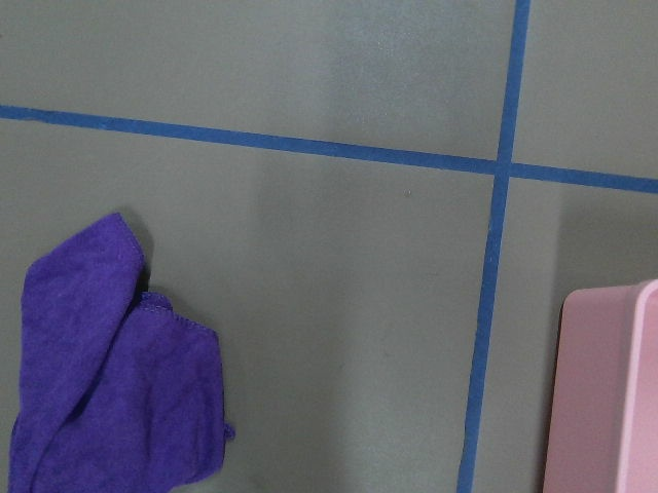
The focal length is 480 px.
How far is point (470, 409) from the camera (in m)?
0.324
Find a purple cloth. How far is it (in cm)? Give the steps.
Location: (121, 415)
Edge pixels: (23, 353), (219, 353)
Size in the image = 219 - 23 = 196 px
Actual size ≈ 12.5 cm
Distance = focal length × actual size / size in the image = 480 × 12.5 / 196 = 30.6 cm
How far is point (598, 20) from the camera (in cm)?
33.0
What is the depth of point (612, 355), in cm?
24.2
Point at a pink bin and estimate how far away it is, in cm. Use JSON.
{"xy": [604, 418], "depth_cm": 24.3}
